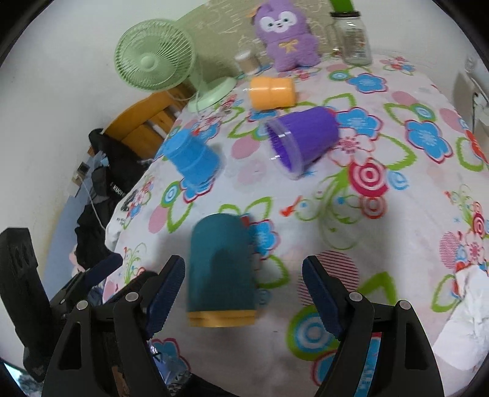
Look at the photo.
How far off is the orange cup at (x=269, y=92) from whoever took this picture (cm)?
26.6

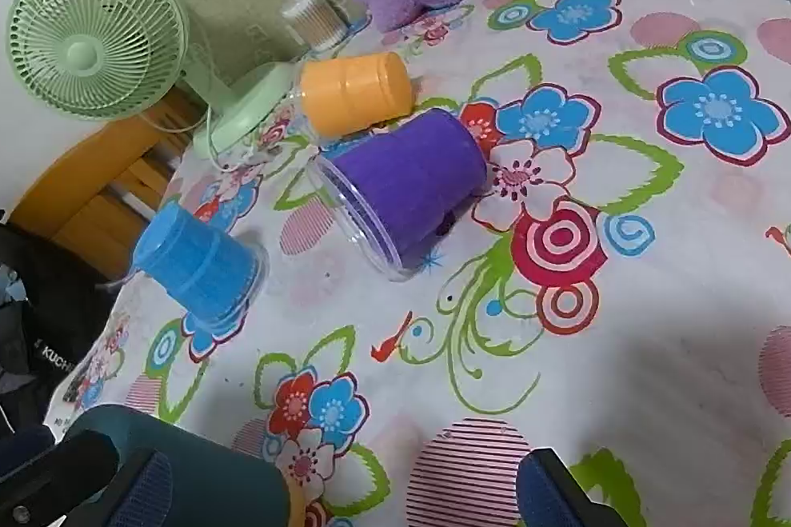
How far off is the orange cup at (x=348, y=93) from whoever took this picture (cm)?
33.9

